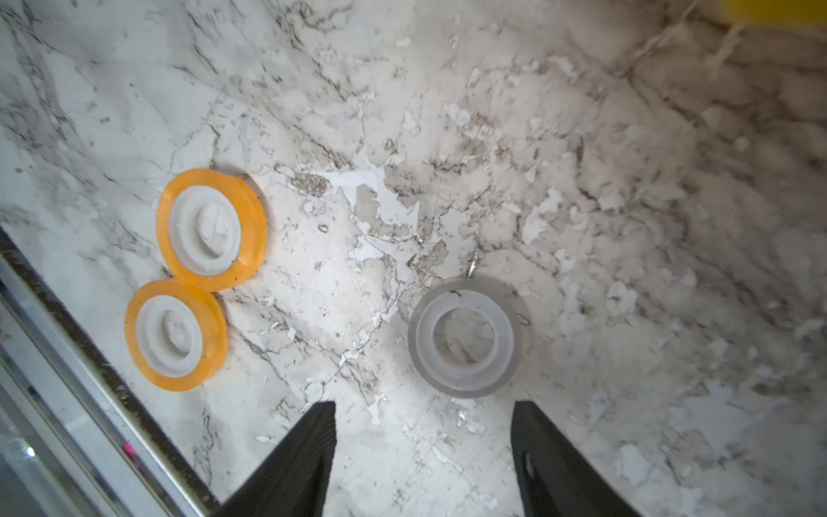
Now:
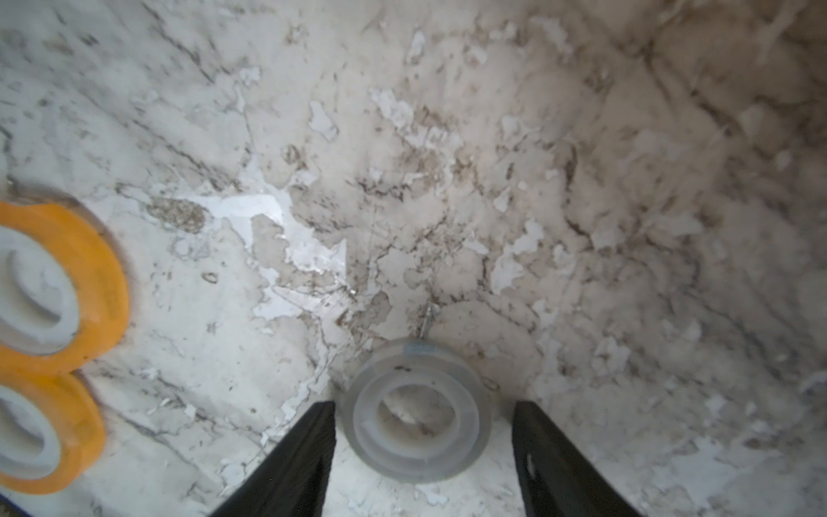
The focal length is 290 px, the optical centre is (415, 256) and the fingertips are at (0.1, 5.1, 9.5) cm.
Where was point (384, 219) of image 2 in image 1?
[446, 187]
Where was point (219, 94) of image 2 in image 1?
[348, 108]
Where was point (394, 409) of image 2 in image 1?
[445, 338]
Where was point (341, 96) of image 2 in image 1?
[424, 107]
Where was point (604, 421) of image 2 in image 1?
[621, 359]
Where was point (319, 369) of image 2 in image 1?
[391, 302]
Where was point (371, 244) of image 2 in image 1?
[436, 205]
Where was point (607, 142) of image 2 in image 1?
[605, 133]
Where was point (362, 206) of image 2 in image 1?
[432, 178]
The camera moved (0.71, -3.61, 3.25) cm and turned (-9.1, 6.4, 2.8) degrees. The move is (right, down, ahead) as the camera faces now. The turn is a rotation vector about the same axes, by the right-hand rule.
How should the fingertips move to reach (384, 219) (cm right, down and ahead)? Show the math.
Same point in image 1: (446, 187)
Lens distortion: small
Corrected for the turn = (446, 187) rotated by (9.1, -6.4, -2.8) degrees = (409, 136)
Disparity in y = 136 - 219 = -83 px
Pixels from centre = 136 - 256 = -120 px
Depth = (focal length * move down - pixels from centre * move ahead) / disparity = (290 * (-3.61) - (-120) * 3.25) / (-83) = (-1046.9 - (-390)) / (-83) = -656.9 / (-83) = 7.9 cm
Right of the camera = (x - centre x) * depth / focal length = (384 - 415) * 7.9 / 290 = -0.8 cm
Down from the camera = (y - centre y) * depth / focal length = (219 - 256) * 7.9 / 290 = -1.0 cm
Offset = (right, down, depth) - fingertips = (-0.8, -1.0, 7.9) - (0.1, 5.1, 9.5) = (-0.9, -6.1, -1.6) cm
Is that point where the fingertips would close? no
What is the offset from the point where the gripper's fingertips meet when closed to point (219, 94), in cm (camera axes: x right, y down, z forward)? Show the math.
Same point in image 1: (348, 108)
Lens distortion: small
Corrected for the turn = (348, 108) rotated by (9.1, -6.4, -2.8) degrees = (294, 42)
Disparity in x = 294 - 219 = 75 px
Pixels from centre = 294 - 415 = -121 px
Depth = (focal length * move right - pixels from centre * move ahead) / disparity = (290 * 0.71 - (-121) * 3.25) / 75 = (205.9 - (-393.25)) / 75 = 599.15 / 75 = 8.0 cm
Right of the camera: about -5.4 cm
Down from the camera: about -4.2 cm
Offset = (right, down, depth) - fingertips = (-5.4, -4.2, 8.0) - (0.1, 5.1, 9.5) = (-5.5, -9.3, -1.5) cm
Is that point where the fingertips would close? no
